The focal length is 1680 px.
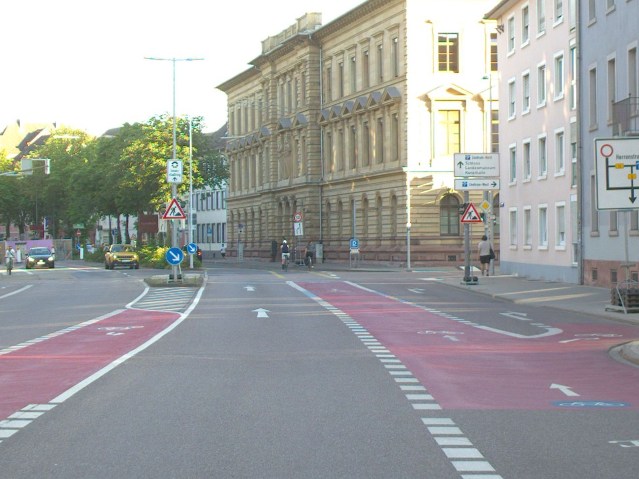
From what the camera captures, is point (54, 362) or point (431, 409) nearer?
point (431, 409)

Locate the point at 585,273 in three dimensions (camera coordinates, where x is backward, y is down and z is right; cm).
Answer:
(-5816, 116, 924)

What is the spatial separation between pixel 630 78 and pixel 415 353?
30664 mm

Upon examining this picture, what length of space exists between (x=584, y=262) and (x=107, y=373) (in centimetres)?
4103

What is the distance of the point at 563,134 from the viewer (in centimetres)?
6178

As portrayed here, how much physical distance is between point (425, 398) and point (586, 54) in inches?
1704

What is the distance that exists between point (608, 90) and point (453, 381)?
3763cm

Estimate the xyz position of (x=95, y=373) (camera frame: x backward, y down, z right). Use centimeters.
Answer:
(-1909, 152, -254)

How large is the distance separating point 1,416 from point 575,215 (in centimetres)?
4745

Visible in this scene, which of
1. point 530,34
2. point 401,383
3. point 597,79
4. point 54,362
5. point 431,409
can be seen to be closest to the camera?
point 431,409

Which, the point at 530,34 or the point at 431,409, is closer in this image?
the point at 431,409

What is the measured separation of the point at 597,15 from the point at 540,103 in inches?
443

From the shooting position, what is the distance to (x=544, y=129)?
215ft

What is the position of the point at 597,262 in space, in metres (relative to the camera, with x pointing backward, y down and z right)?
(-55.94, 0.78, 9.28)

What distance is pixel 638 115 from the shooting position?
4514 centimetres

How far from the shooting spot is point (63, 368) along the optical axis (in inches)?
804

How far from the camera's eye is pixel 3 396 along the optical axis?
54.3 feet

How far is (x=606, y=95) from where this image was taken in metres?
54.6

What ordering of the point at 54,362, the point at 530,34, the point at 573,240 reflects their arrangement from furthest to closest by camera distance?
the point at 530,34 → the point at 573,240 → the point at 54,362

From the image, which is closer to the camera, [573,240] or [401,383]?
[401,383]

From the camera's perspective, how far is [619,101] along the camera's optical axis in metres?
52.5

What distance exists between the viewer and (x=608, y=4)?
54485mm

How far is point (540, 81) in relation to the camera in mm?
66916
